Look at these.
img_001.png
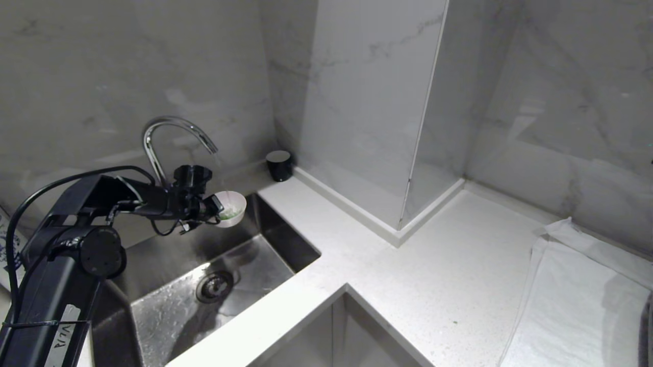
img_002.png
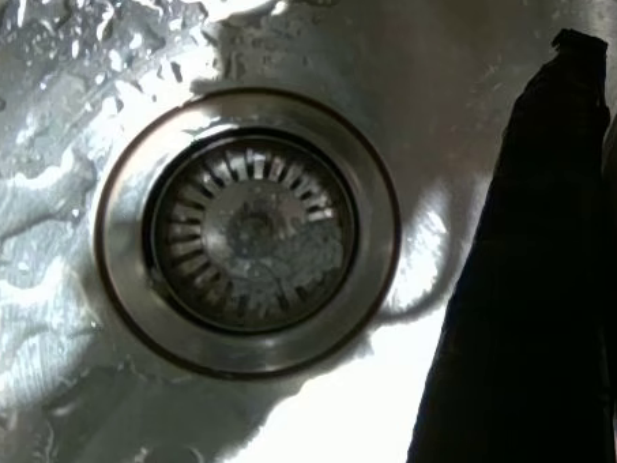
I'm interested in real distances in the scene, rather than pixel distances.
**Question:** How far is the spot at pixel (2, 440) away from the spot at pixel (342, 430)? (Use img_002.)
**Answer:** 12.7 centimeters.

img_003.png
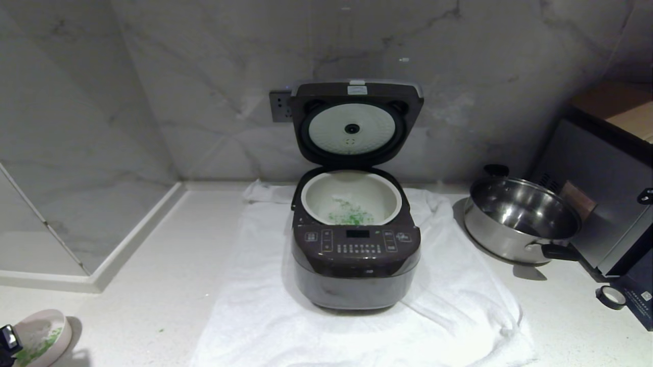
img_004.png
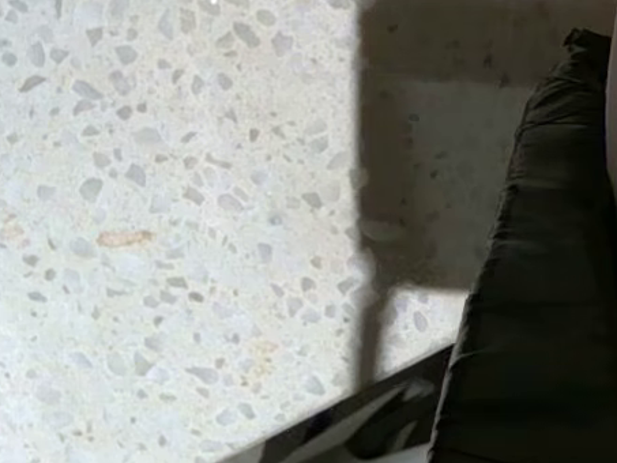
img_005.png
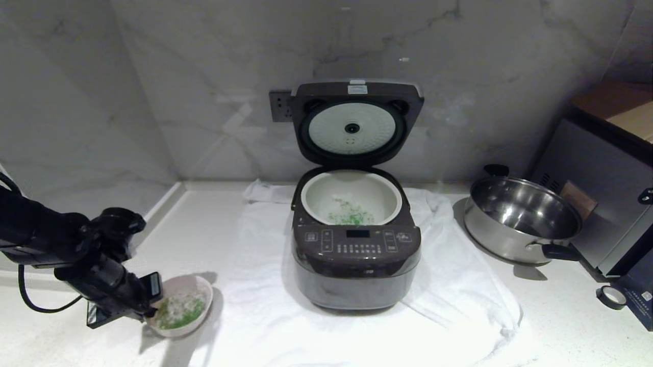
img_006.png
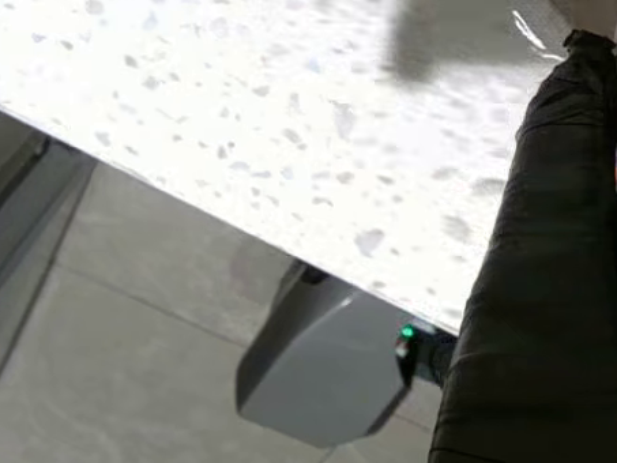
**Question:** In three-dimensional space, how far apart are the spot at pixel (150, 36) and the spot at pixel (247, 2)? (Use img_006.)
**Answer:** 2.2 centimeters.

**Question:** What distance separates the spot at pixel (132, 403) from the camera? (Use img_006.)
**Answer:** 147.6 centimeters.

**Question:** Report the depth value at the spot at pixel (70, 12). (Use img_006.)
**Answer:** 19.3 centimeters.

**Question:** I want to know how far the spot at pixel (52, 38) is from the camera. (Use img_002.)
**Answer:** 36.4 centimeters.

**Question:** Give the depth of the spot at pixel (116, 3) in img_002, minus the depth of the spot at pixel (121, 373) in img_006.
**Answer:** -107.2 centimeters.

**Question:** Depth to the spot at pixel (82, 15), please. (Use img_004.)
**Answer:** 16.0 centimeters.

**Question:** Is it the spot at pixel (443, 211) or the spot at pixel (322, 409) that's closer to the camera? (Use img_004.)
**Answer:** The spot at pixel (443, 211).

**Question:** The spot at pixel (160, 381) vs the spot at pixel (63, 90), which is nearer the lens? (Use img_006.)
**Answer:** The spot at pixel (63, 90).

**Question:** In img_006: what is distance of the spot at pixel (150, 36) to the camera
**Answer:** 19.3 centimeters.

